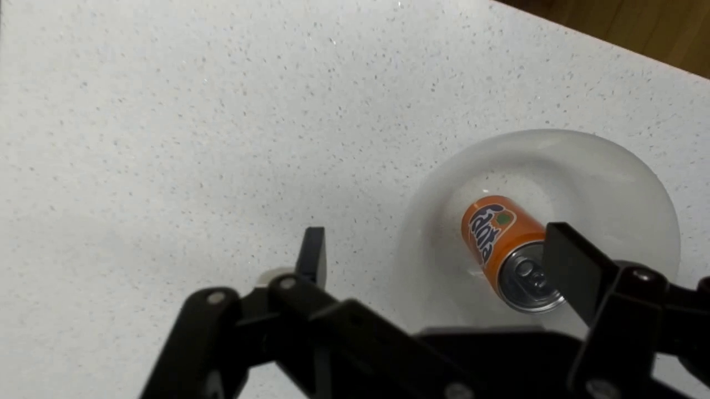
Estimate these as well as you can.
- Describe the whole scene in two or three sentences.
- A white speckled surface is seen from above, with a pale, translucent-looking bowl on its right side. An orange soda can lies on its side in the bowl. Black gripper parts reach in along the bottom of the view, and a strip of brown shows in the top right corner.
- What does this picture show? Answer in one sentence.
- It shows a black gripper over a speckled white surface, near a pale bowl with an orange soda can in it.
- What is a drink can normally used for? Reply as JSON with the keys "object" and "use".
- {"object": "drink can", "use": "holding a beverage"}
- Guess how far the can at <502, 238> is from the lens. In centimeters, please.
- Roughly 28.1 cm
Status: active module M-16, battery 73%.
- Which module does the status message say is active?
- The active module is M-16.
